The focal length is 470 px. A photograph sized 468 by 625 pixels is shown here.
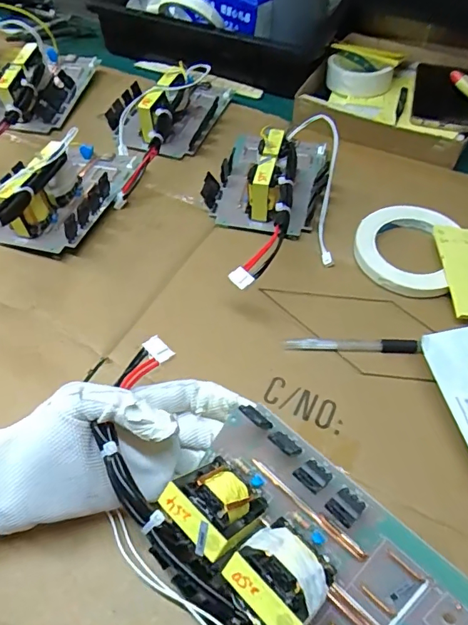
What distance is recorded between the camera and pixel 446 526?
12.63 inches

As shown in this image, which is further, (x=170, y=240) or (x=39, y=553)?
(x=170, y=240)

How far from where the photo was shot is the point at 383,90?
0.643 meters

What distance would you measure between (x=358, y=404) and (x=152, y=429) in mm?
181

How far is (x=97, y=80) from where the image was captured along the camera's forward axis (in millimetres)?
683

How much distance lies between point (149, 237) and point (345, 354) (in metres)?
0.236

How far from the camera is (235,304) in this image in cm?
44.0

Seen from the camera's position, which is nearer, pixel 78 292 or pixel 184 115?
pixel 78 292

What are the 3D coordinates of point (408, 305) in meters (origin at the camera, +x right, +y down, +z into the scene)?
(0.164, -0.007, 0.438)

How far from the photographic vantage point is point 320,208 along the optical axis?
49.4cm

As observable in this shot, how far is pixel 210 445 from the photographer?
30.1 cm

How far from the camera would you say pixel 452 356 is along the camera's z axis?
14.39 inches

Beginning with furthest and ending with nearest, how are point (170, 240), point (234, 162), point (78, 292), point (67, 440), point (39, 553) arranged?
point (234, 162) > point (170, 240) > point (78, 292) > point (39, 553) > point (67, 440)

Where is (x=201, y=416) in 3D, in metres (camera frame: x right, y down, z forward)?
(-0.021, 0.069, 0.309)

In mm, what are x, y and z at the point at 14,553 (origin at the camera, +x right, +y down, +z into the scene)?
(-144, 158, 304)

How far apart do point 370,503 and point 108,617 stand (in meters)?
0.176

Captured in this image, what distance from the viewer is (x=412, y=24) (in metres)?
0.692

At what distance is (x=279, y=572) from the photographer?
0.227m

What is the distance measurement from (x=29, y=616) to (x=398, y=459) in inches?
10.46

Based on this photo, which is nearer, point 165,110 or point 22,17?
point 165,110

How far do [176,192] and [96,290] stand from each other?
158 mm

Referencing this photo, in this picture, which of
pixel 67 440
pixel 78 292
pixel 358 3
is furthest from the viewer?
pixel 358 3

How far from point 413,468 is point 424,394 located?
59 millimetres
